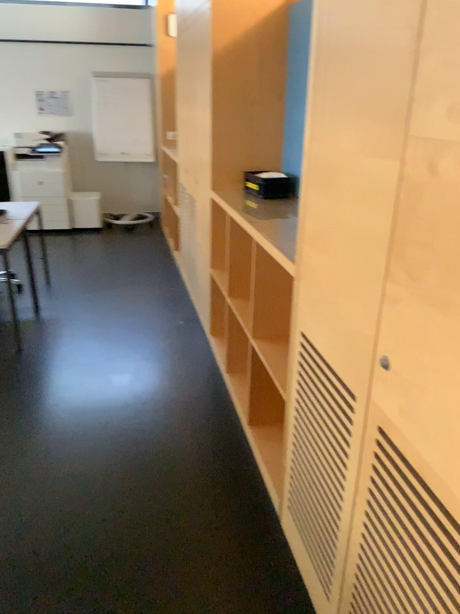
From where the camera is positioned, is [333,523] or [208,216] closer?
[333,523]

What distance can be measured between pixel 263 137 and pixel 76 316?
195 cm

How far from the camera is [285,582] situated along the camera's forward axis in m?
1.79

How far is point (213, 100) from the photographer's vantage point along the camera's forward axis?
2961 millimetres

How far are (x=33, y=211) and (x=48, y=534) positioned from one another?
2815 millimetres

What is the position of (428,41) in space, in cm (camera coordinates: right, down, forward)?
(36, -47, 92)

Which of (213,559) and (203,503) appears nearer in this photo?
(213,559)

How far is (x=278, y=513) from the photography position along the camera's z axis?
2.07 metres

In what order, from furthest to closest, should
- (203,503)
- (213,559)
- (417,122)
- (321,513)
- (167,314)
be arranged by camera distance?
(167,314) > (203,503) > (213,559) > (321,513) > (417,122)

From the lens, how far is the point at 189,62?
12.5 feet

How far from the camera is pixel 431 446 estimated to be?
3.22 ft

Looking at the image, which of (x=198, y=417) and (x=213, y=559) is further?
(x=198, y=417)

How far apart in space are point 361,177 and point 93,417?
2038 millimetres

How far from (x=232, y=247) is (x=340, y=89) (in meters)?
1.66

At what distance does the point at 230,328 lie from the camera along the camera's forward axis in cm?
306

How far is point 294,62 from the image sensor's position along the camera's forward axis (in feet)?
9.27

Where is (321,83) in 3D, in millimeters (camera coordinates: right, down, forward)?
(250, -587, 1385)

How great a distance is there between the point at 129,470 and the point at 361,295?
1.55 meters

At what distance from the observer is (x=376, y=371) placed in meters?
1.18

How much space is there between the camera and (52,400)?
9.34 feet

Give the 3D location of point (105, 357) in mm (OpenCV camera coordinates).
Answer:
(-807, 372, 3324)

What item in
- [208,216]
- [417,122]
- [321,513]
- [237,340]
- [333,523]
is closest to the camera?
[417,122]

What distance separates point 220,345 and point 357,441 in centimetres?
214
